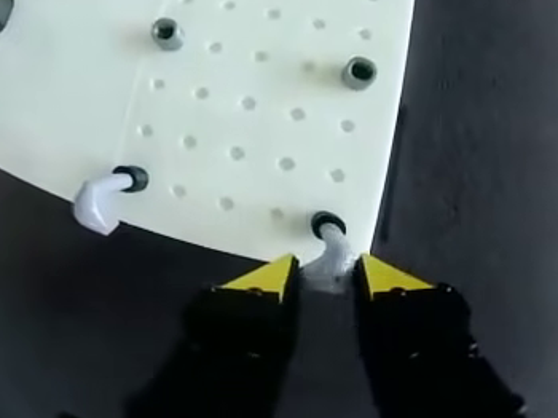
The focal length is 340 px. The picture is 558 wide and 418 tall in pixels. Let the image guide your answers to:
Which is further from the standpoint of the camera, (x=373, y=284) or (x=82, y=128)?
(x=82, y=128)

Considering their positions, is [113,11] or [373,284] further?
[113,11]

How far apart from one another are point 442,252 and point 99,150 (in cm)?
16.0

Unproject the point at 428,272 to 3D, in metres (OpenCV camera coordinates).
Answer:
(0.066, 0.031, 0.142)

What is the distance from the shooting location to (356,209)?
0.135 meters

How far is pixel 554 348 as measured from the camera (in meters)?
0.149

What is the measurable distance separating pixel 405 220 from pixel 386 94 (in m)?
0.055

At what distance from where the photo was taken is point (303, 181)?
13.4cm

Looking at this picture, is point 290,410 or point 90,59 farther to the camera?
point 290,410

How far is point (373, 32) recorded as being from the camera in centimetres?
12.5

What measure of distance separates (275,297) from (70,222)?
11.5 cm

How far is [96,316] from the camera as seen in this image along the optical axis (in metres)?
0.148

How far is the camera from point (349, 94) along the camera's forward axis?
0.129m

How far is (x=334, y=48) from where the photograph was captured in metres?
0.127

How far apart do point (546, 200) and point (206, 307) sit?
0.168 m

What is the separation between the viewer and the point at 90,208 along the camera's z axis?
10.2 centimetres

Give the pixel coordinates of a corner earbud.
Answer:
(329, 256)

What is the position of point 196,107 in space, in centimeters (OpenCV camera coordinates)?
(-3.4, -4.0, 13.1)
